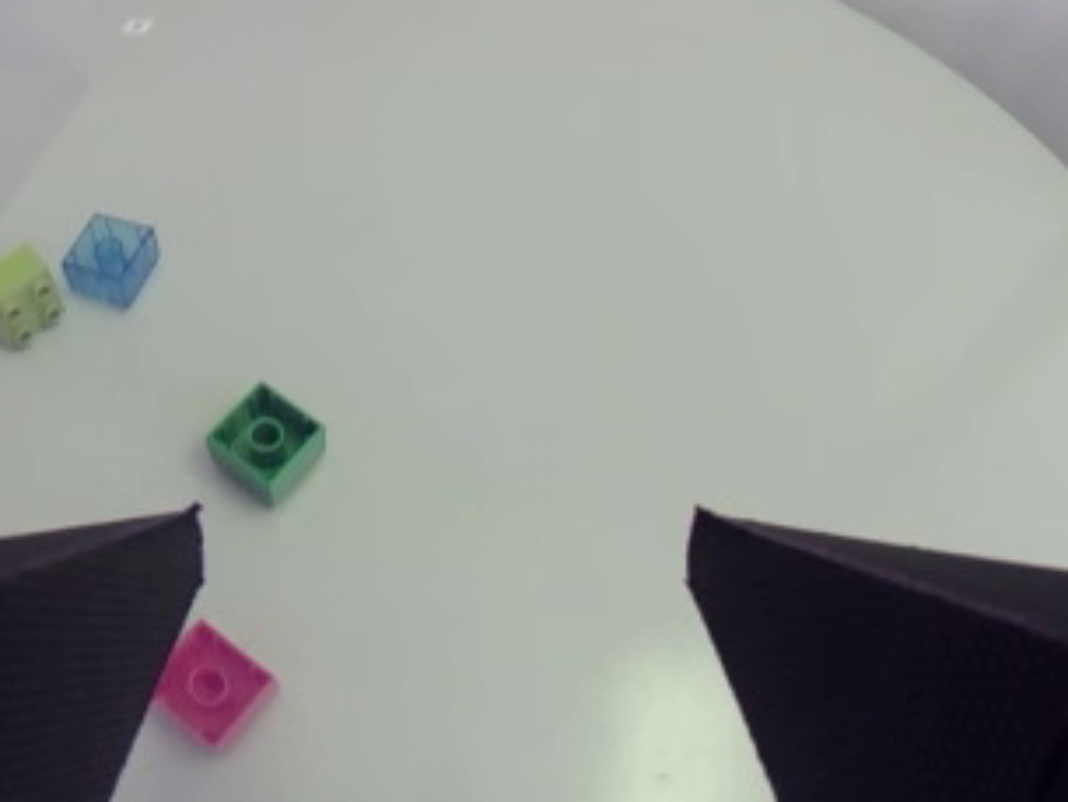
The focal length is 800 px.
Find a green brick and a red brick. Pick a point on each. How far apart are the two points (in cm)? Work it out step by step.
Green brick: at (267, 439), depth ≈ 28.8 cm
Red brick: at (211, 681), depth ≈ 23.0 cm
Gap in the image plane ≈ 7.3 cm
Depth gap = 28.8 − 23.0 = 5.8 cm
Total distance = √(gap in the image plane² + depth gap²) = √(7.3² + 5.8²) = 9.3 cm
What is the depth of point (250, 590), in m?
0.27
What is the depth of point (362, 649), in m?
0.26
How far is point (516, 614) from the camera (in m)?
0.27
